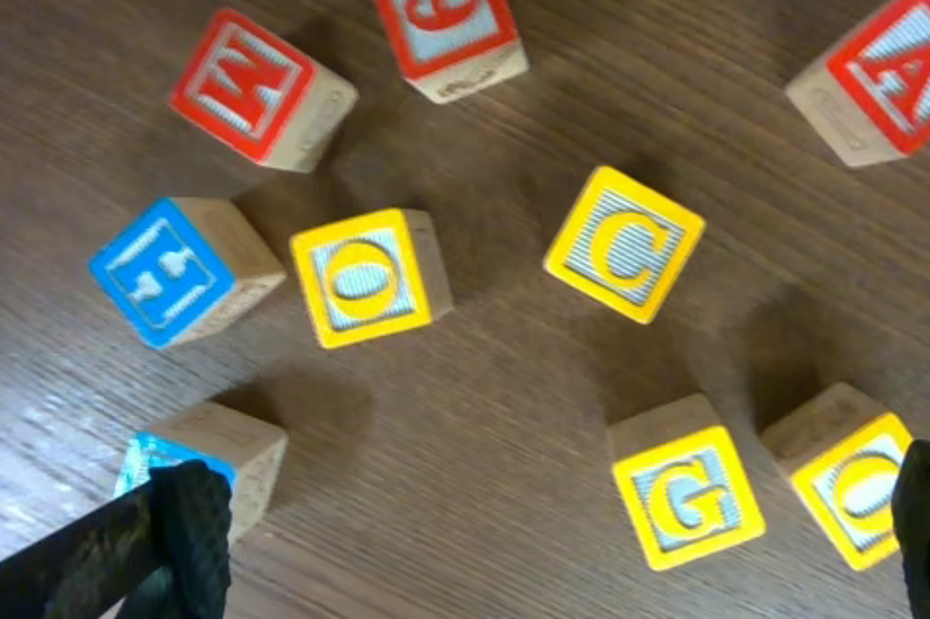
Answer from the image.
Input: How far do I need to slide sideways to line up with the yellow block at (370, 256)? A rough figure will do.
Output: 4 cm to the left.
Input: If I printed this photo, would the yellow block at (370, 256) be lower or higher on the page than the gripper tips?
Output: Higher.
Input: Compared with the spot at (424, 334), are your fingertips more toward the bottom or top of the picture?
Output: Bottom.
